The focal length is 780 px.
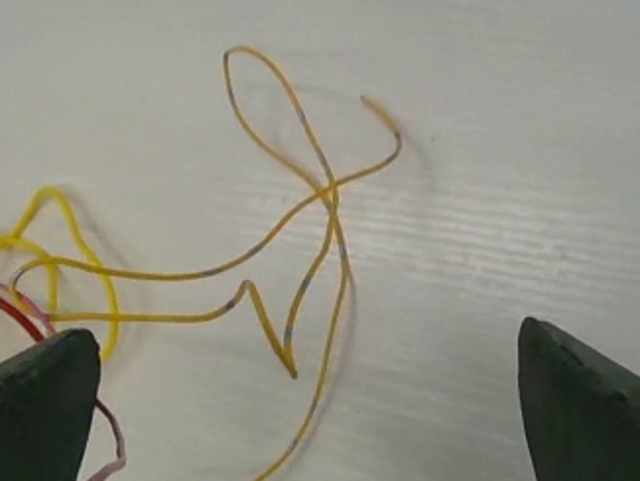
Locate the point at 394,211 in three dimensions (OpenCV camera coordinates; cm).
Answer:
(2.2, -0.8, 22.7)

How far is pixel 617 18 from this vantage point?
0.207 meters

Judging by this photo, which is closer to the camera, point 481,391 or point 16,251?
point 481,391

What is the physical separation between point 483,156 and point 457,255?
29mm

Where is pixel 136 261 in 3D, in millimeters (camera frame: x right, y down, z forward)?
(-63, 7, 268)

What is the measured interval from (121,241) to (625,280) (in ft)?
0.544

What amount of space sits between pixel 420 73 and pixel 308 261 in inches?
2.57

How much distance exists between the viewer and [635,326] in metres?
0.193

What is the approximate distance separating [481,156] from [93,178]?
0.143 metres

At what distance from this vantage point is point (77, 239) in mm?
282

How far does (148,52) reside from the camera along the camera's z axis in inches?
11.04

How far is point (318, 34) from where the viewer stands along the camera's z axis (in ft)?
0.817

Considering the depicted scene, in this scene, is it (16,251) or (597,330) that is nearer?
(597,330)

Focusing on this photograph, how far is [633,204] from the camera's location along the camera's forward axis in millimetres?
198

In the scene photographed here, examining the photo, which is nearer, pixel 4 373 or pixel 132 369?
pixel 4 373

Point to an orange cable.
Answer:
[314,188]

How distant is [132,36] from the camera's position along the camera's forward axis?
285 millimetres

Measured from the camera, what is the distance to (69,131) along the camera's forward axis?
292 millimetres
